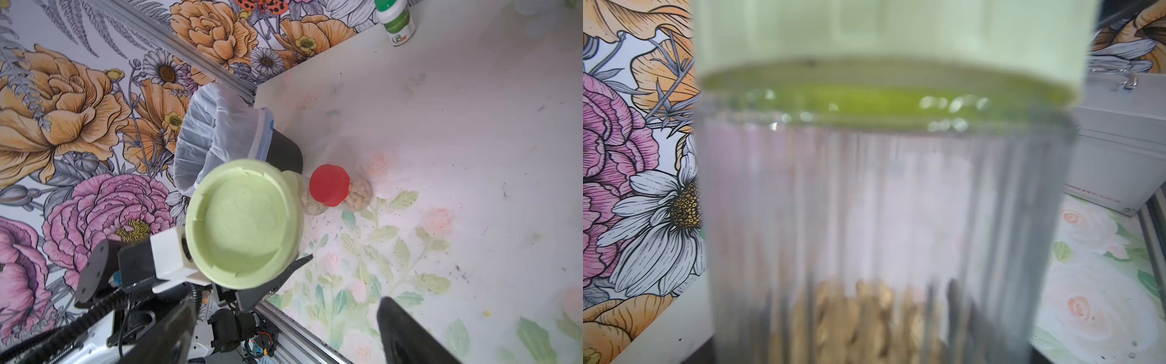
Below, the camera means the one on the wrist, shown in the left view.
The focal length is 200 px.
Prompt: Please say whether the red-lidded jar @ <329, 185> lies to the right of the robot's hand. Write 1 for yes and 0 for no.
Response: 1

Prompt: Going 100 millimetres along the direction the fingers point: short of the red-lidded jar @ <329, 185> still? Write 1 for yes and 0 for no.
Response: 1

